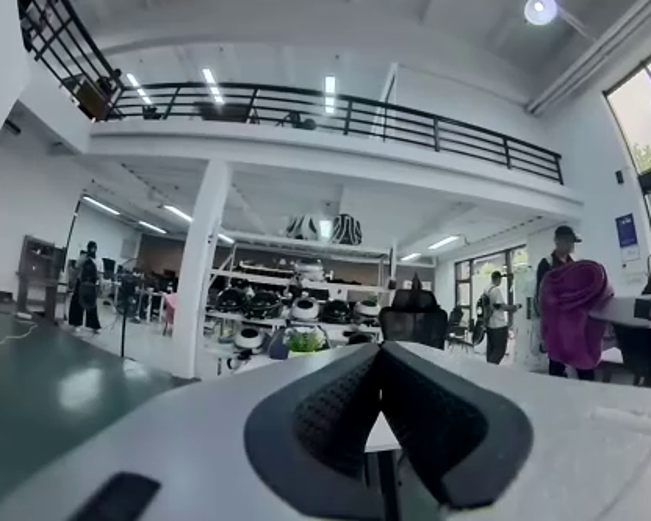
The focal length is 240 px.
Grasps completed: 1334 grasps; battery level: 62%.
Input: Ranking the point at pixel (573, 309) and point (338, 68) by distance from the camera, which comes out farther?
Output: point (338, 68)
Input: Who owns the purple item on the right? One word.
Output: Unknown
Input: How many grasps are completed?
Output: 1334 grasps
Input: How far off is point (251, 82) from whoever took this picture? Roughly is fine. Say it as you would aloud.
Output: five hundred twenty-nine centimetres
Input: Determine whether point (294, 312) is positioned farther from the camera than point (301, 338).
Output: yes
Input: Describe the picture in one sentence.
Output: A dark two-fingered gripper reaches over a white table in a bright, high-ceilinged workspace with a railed upper level, shelves of equipment and a few people in the background.
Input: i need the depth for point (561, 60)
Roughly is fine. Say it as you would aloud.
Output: two hundred six centimetres
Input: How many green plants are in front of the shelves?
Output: Just one
